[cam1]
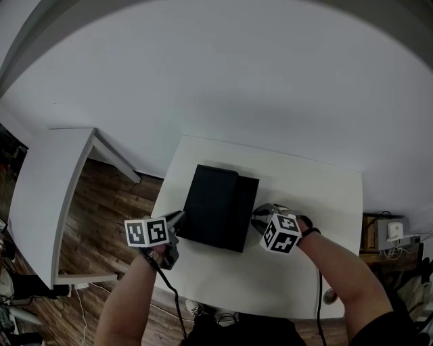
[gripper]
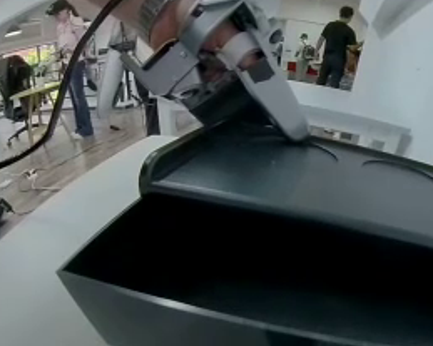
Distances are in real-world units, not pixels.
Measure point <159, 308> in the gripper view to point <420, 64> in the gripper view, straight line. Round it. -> 120 cm
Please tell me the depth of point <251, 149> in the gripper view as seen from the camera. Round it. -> 20 cm
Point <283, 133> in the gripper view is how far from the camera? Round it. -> 22 cm
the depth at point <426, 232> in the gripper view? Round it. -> 9 cm
